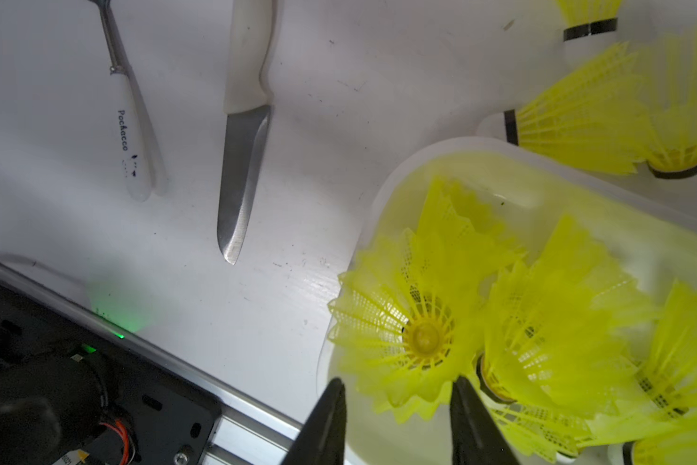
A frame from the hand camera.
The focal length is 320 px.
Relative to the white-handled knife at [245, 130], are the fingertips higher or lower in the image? lower
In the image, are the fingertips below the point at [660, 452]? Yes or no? no
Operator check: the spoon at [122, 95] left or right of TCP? left
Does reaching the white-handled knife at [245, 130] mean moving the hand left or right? left
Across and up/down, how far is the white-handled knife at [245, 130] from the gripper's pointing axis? left 9.7 centimeters, up 4.2 centimeters
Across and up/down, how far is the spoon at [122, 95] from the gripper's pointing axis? left 17.5 centimeters, up 6.2 centimeters
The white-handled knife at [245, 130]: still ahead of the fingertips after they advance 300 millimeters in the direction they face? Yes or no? no
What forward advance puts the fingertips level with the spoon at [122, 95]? about 15.0 centimeters
